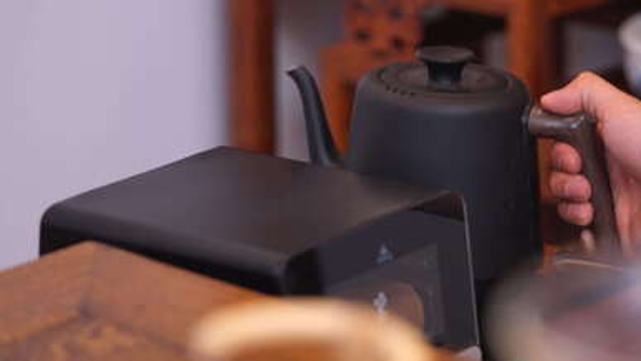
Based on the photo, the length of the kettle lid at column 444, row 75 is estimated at 0.1 m.
